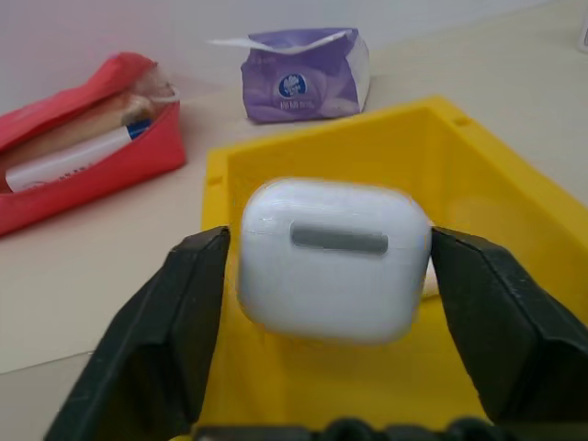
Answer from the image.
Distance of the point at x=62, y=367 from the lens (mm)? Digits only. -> 191
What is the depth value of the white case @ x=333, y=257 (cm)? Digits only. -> 10
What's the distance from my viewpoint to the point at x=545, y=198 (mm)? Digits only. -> 108
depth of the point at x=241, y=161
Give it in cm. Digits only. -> 18
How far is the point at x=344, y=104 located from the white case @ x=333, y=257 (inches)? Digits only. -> 11
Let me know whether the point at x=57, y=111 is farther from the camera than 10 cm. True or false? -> True
